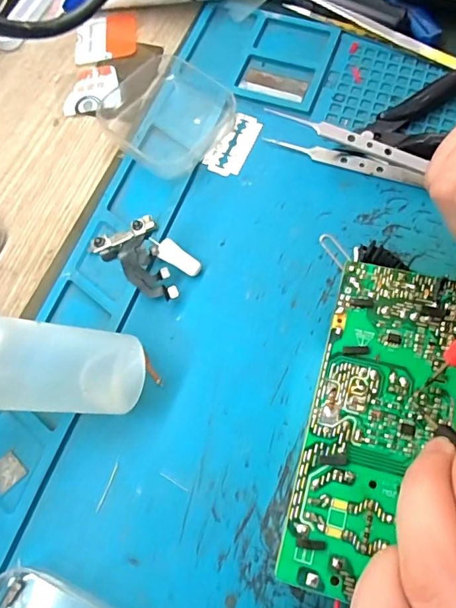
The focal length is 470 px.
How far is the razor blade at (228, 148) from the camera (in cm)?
27.0
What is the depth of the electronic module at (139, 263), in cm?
24.2
